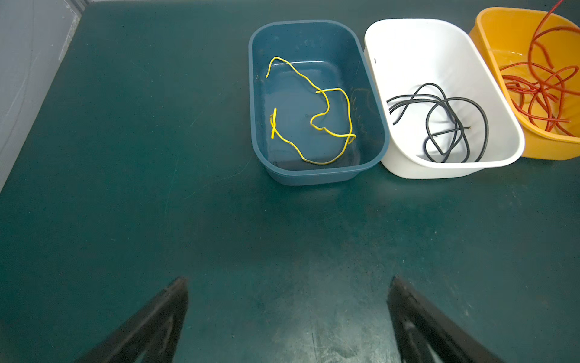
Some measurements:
Question: Along the gripper's forward direction, how far do the fingertips have left to the blue bin at (319, 46) (centimeters)? Return JSON.
Answer: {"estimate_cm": 34}

Question: Tell me whether the white plastic tub at (417, 52) is left or right of the end effector. Return JSON.
Answer: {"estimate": "right"}

Question: what's the in-plane offset to the blue bin at (319, 46) from the tool tip's line
(Unit: centimeters) Return JSON. Use signs: + is right and down.
Answer: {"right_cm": 6, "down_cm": -12}

